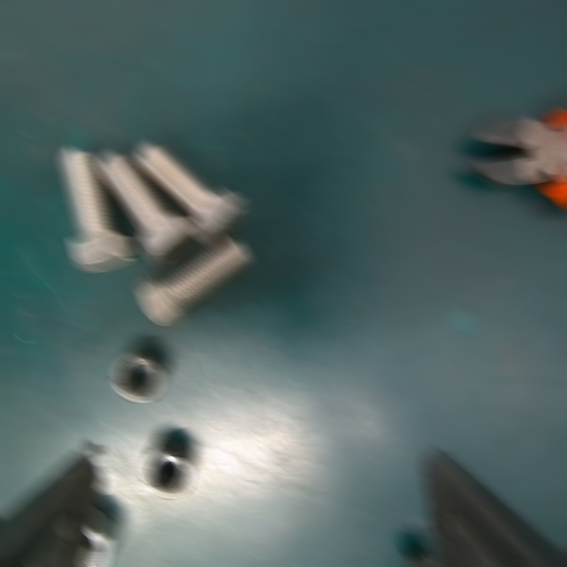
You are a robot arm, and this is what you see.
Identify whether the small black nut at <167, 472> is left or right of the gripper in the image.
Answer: Pretty sure it's left.
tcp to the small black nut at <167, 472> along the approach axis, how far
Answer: 5 centimetres or so.
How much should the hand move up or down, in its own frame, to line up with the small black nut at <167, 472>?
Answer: Should be 7 centimetres down.
